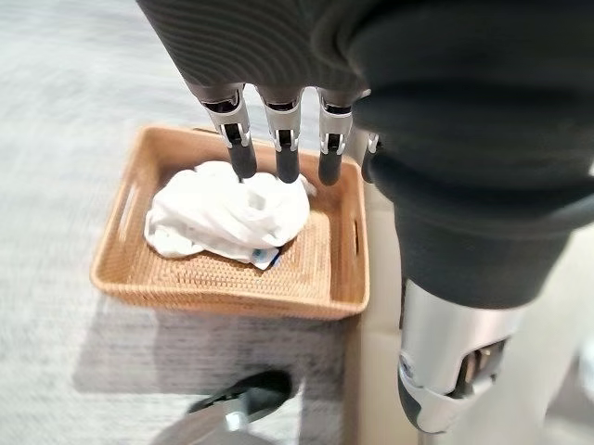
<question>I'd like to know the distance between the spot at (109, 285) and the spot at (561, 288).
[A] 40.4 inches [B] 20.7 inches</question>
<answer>B</answer>
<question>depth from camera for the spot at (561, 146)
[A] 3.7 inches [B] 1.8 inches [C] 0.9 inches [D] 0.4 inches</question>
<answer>B</answer>
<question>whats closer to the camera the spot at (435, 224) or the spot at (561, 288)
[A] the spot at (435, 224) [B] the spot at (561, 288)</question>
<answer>A</answer>
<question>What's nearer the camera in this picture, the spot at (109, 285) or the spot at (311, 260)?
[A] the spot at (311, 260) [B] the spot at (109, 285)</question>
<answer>B</answer>
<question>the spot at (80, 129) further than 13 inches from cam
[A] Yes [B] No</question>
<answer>A</answer>
